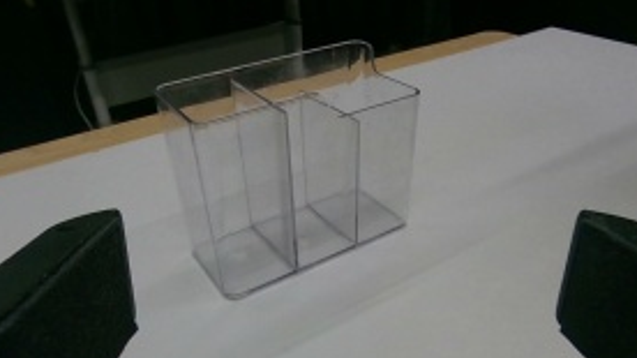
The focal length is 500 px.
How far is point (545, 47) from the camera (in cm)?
60.8
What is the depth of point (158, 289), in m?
0.289
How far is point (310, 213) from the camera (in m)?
0.274
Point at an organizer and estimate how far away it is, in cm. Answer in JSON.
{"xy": [291, 125], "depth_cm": 23.7}
